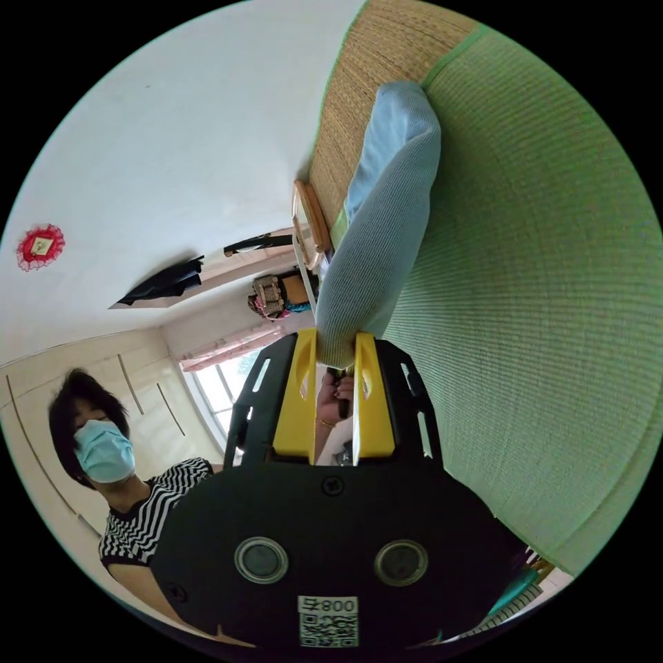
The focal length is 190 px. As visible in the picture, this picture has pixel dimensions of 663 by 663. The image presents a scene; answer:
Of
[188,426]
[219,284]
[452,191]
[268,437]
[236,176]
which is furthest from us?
[188,426]

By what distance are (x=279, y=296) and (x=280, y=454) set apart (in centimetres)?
251.9

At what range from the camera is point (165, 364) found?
260.7 cm

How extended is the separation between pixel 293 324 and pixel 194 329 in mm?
1746

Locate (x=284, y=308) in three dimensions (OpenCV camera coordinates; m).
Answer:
(-0.656, -0.394, 2.521)

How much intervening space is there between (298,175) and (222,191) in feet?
0.99

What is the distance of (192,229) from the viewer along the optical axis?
0.69m

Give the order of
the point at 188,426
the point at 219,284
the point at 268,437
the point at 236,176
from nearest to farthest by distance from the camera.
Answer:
the point at 268,437
the point at 236,176
the point at 219,284
the point at 188,426

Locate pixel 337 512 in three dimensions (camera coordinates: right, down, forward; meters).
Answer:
(0.001, 0.046, 0.039)

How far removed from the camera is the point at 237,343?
3.09 meters

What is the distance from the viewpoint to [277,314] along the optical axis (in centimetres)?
252.2

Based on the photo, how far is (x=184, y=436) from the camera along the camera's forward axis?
2.57m

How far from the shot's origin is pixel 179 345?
9.128 ft

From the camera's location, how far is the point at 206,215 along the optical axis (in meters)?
0.64

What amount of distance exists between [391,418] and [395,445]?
1.1 centimetres

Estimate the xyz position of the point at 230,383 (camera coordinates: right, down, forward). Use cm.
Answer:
(-203.6, 89.0, 344.1)

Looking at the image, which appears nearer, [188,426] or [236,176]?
[236,176]

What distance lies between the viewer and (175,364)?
282.2 cm

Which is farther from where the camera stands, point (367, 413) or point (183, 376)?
point (183, 376)

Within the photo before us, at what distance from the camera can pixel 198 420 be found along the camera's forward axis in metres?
3.14

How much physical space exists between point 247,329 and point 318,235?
2874mm

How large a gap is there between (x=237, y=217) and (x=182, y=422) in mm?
3604
